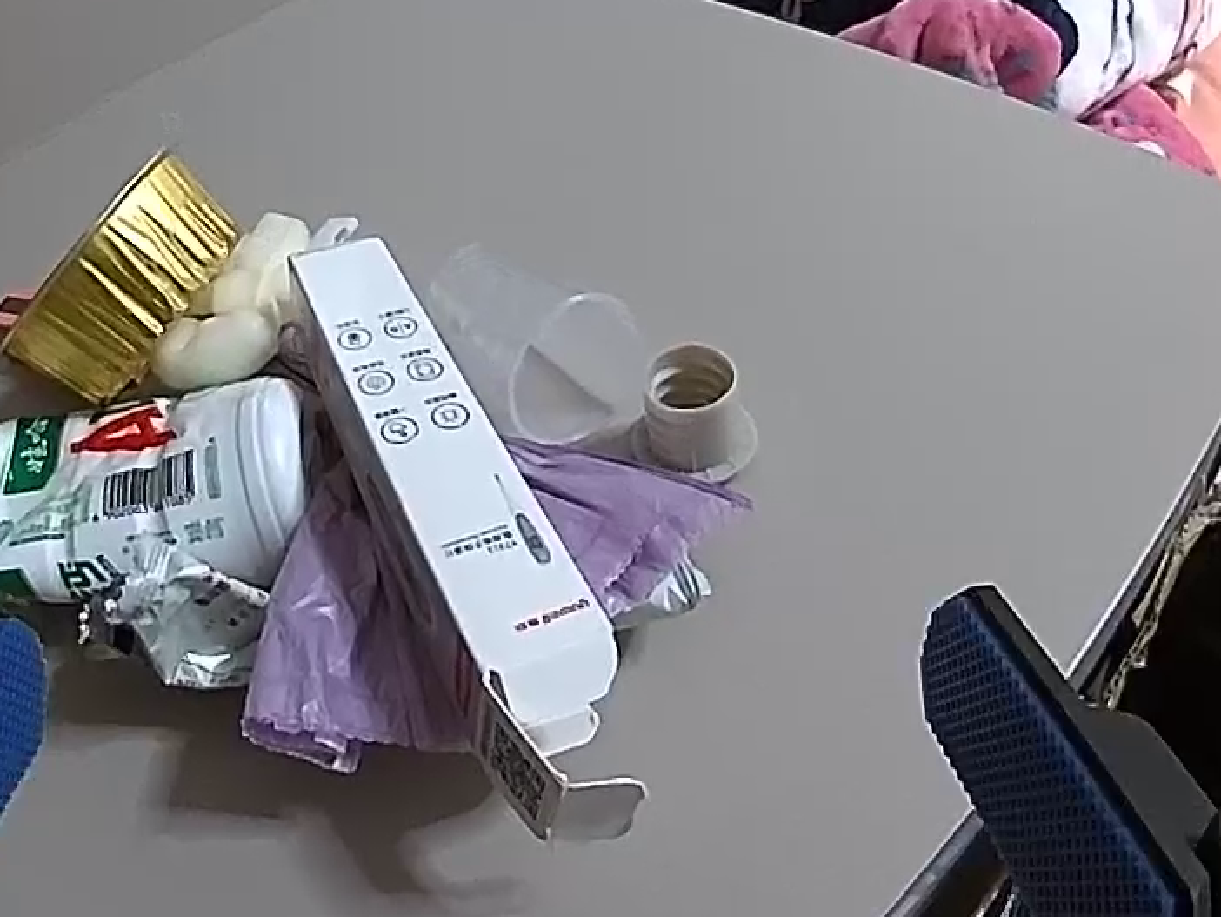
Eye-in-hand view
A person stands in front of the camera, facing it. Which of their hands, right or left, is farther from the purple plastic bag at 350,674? Left
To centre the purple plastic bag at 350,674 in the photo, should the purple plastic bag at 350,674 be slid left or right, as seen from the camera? Right
